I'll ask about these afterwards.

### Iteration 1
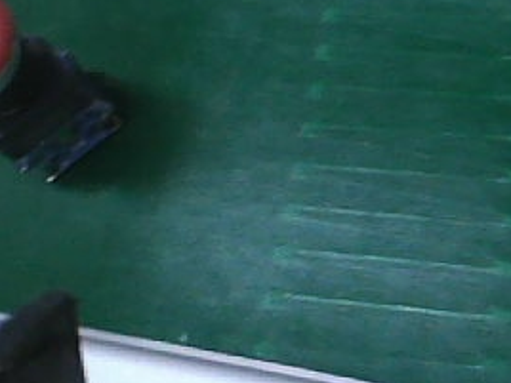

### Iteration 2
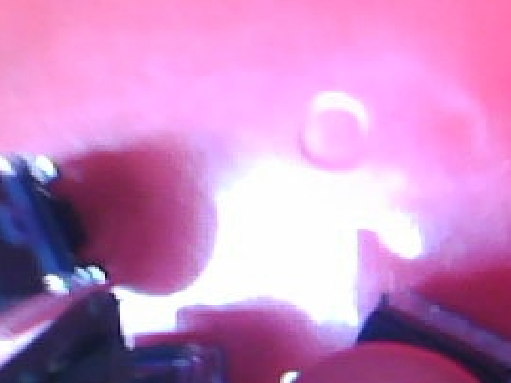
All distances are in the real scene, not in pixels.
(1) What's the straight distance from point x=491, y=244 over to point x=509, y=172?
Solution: About 1.6 cm apart.
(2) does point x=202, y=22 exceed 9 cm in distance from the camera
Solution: yes
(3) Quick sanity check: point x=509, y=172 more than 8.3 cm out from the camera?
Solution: yes
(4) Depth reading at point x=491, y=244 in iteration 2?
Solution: 19.2 cm or so.
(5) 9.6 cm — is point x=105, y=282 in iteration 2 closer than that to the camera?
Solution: no
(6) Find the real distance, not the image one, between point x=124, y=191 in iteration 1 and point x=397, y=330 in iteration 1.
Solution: Roughly 10.4 cm.
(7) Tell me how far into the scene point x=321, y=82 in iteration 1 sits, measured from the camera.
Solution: 32.1 cm or so.
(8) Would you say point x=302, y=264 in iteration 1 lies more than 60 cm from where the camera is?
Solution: no
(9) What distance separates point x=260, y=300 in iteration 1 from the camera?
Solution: Roughly 30.5 cm from the viewpoint.
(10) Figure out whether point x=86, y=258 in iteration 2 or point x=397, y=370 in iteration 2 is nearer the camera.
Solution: Point x=397, y=370 in iteration 2.
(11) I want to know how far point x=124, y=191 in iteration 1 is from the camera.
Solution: Somewhere near 32.9 cm.
